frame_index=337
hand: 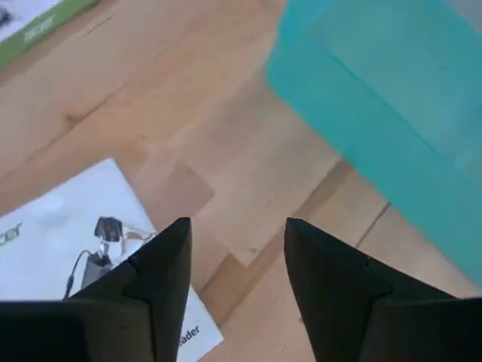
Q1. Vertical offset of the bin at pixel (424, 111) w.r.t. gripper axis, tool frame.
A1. 1.8 centimetres up

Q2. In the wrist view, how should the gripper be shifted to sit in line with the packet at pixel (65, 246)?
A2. 8.7 centimetres to the left, 3.7 centimetres down

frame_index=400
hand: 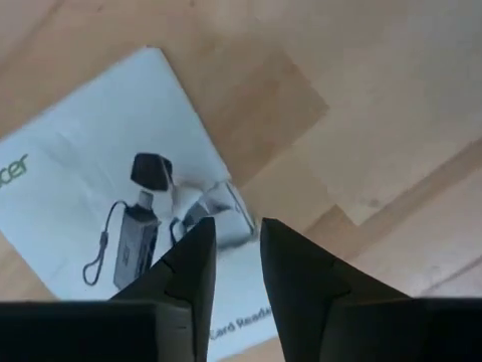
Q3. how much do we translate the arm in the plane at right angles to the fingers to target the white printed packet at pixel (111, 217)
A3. 4.8 centimetres to the left, 0.0 centimetres up

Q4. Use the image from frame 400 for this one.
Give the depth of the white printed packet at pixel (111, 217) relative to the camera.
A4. 12.0 centimetres

